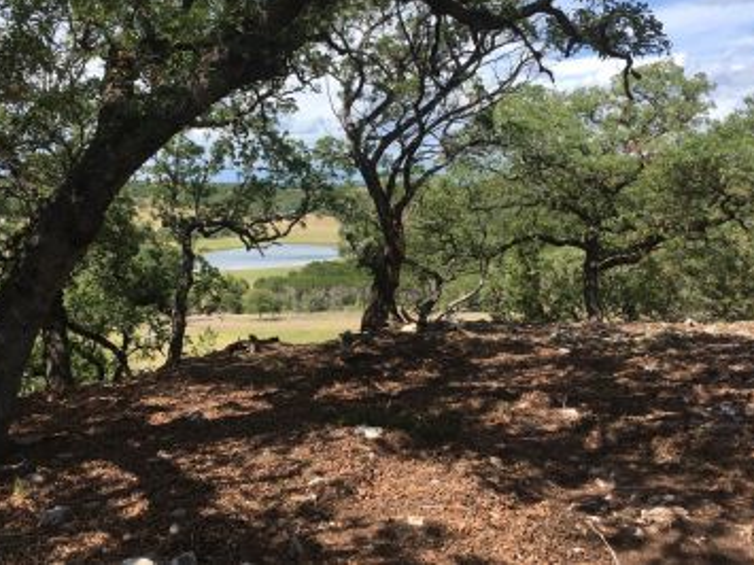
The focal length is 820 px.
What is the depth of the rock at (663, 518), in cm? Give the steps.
Edges: (639, 522), (687, 511)
Actual size ≈ 32.6 cm
Size in the image = √((687 − 639)² + (522 − 511)²) = 49 px
Depth = focal length × actual size ÷ size in the image = 820 × 32.6 ÷ 49 = 545.6 cm
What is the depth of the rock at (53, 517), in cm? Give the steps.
Edges: (39, 519), (70, 512)
Actual size ≈ 22.7 cm
Size in the image = √((70 − 39)² + (519 − 512)²) = 32 px
Depth = focal length × actual size ÷ size in the image = 820 × 22.7 ÷ 32 = 581.7 cm
